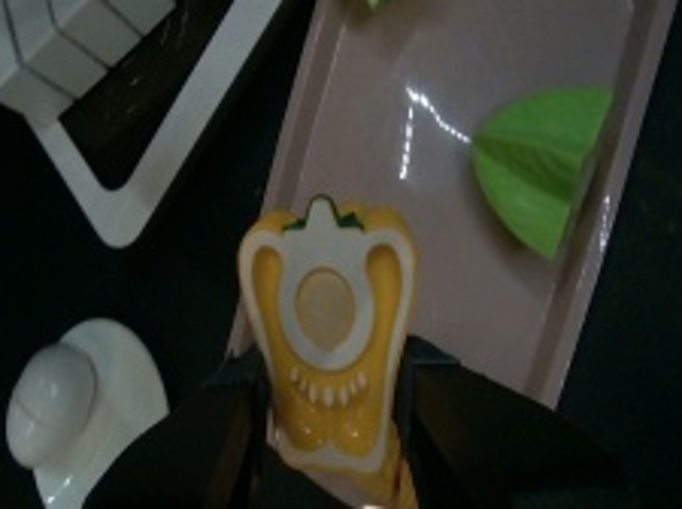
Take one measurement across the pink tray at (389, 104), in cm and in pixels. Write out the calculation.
Actual size ~ 15.3 cm
Edge pixels: (297, 75), (626, 168)
Apparent size = sqrt((626 - 297)**2 + (168 - 75)**2) = 342 px
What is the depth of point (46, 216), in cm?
32.3
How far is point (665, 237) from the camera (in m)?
0.20
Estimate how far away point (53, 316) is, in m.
0.32
